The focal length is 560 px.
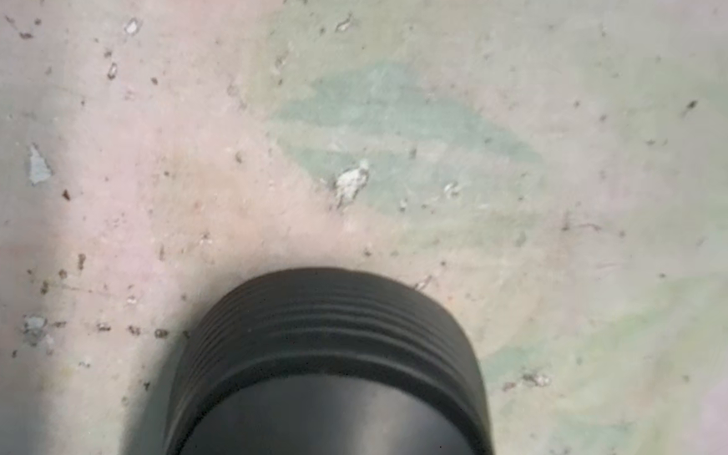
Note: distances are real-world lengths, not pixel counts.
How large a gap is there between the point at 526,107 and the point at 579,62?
12 millimetres

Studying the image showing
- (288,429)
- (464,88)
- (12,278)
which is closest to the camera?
(288,429)

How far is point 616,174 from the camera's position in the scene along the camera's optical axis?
0.125 m

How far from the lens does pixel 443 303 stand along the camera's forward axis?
117mm

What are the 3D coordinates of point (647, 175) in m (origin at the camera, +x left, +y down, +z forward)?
(-0.050, -0.007, 0.126)

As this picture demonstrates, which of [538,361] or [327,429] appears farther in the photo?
[538,361]

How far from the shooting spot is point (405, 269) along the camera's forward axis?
4.58 inches

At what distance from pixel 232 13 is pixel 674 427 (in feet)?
0.371

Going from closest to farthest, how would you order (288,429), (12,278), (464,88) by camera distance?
(288,429)
(12,278)
(464,88)

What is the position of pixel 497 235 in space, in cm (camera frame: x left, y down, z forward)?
(-2.4, 0.3, 12.0)

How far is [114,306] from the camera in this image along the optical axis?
10.4 cm

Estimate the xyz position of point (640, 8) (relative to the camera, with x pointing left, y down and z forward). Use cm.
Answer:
(-4.6, -3.4, 12.8)

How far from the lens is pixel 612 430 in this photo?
121 millimetres

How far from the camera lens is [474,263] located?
119 mm

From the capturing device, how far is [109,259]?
105 millimetres

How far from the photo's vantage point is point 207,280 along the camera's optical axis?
4.26 inches

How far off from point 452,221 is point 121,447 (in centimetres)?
7.8

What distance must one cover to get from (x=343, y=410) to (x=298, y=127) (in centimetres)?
5.6

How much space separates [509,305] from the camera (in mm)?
119

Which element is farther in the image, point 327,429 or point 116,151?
point 116,151

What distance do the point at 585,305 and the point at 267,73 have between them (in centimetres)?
7.4

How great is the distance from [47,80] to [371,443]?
0.089m

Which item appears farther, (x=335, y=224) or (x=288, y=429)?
(x=335, y=224)
